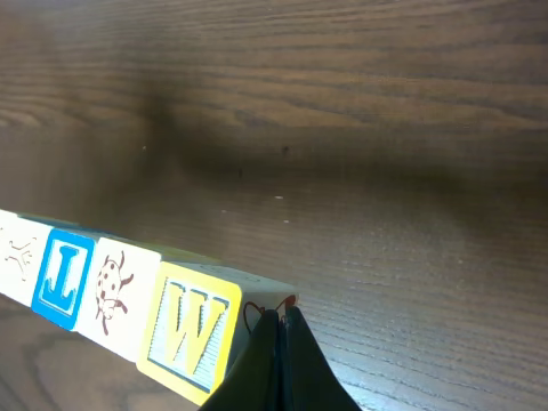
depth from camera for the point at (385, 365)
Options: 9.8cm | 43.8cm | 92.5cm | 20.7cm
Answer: 20.7cm
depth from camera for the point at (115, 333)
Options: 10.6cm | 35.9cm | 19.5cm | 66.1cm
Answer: 10.6cm
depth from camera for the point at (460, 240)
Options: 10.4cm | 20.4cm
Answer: 20.4cm
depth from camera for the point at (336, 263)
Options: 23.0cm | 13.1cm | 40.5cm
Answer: 23.0cm
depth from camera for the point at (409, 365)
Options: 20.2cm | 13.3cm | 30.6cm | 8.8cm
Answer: 20.2cm
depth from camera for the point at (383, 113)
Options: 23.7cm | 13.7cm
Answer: 23.7cm
